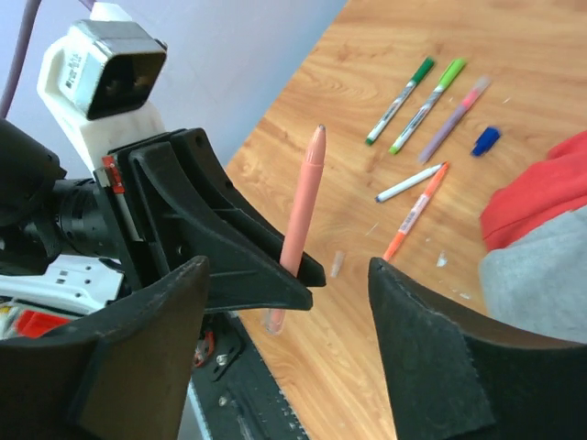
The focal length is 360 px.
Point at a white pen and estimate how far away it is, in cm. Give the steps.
Pixel: (409, 183)
Opposite edges: (376, 200), (441, 165)
Size in pixels = √((441 - 376)² + (200 - 165)²) = 74 px
Real size ≈ 8.1 cm
Distance = focal length × real size / size in pixels = 360 × 8.1 / 74 = 39.4 cm
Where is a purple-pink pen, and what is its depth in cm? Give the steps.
Pixel: (452, 117)
Opposite edges: (420, 161), (487, 77)
Size in pixels = √((487 - 420)² + (161 - 77)²) = 107 px
Real size ≈ 12.5 cm
Distance = focal length × real size / size in pixels = 360 × 12.5 / 107 = 42.1 cm
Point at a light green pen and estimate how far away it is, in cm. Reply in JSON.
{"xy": [427, 104], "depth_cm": 44.0}
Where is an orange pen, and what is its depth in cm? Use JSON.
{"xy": [418, 210], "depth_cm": 38.7}
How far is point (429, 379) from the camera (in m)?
0.09
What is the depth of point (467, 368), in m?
0.07
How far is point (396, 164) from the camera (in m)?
0.44
